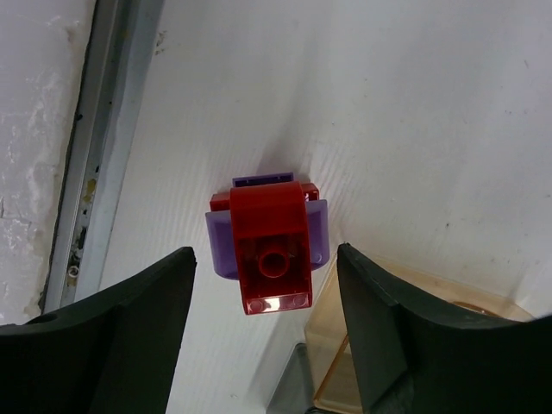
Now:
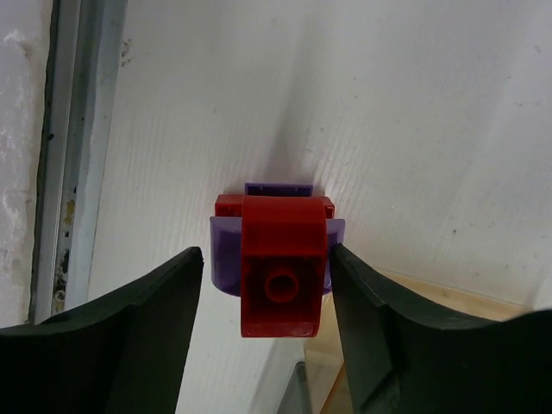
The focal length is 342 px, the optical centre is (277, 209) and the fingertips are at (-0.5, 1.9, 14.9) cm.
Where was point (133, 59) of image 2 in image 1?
[166, 49]
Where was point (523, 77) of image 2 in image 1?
[513, 87]
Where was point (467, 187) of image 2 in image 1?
[460, 185]
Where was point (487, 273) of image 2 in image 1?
[475, 266]
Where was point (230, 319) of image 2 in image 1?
[232, 301]
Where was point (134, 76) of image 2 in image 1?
[165, 65]
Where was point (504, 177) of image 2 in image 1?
[494, 177]
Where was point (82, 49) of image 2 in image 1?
[115, 38]
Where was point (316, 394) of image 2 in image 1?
[319, 366]
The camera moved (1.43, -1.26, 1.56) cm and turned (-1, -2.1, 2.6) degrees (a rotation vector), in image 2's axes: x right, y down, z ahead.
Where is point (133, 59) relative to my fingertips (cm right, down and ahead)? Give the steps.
In image 1: (166, 49)
Lens distortion: small
Without the rotation = (166, 49) rotated by (1, 2.1, -2.6) degrees = (172, 48)
Disparity in x = 172 - 133 = 39 px
Pixels from centre = 172 - 277 = -105 px
Depth = (focal length * move right - pixels from centre * move ahead) / disparity = (342 * 1.43 - (-105) * 1.56) / 39 = (489.06 - (-163.8)) / 39 = 652.86 / 39 = 16.7 cm
Right of the camera = (x - centre x) * depth / focal length = (133 - 277) * 16.7 / 342 = -7.0 cm
Down from the camera = (y - centre y) * depth / focal length = (59 - 209) * 16.7 / 342 = -7.3 cm
Offset = (right, down, depth) - fingertips = (-7.0, -7.3, 16.7) - (-0.5, 1.9, 14.9) = (-6.5, -9.2, 1.8) cm
Is that point where the fingertips would close? no
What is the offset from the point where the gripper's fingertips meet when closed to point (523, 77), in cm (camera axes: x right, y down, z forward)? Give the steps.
In image 1: (513, 87)
Lens distortion: small
Without the rotation = (513, 87) rotated by (1, 2.1, -2.6) degrees = (528, 66)
Disparity in y = 66 - 77 = -11 px
Pixels from centre = 66 - 209 = -143 px
Depth = (focal length * move down - pixels from centre * move ahead) / disparity = (342 * (-1.26) - (-143) * 1.56) / (-11) = (-430.92 - (-223.08)) / (-11) = -207.84 / (-11) = 18.9 cm
Right of the camera: about 13.8 cm
Down from the camera: about -7.4 cm
Offset = (right, down, depth) - fingertips = (13.8, -7.4, 18.9) - (-0.5, 1.9, 14.9) = (14.3, -9.3, 4.0) cm
Is that point where the fingertips would close? no
